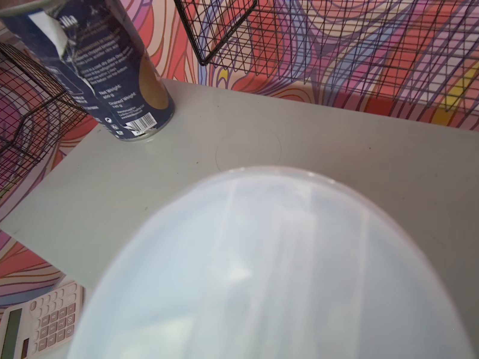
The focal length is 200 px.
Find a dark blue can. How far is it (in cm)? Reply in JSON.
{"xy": [81, 36], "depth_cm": 13.6}
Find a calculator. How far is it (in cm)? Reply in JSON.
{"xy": [39, 323], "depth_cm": 44.6}
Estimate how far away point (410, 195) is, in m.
0.14
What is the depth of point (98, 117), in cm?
18.5
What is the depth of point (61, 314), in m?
0.46
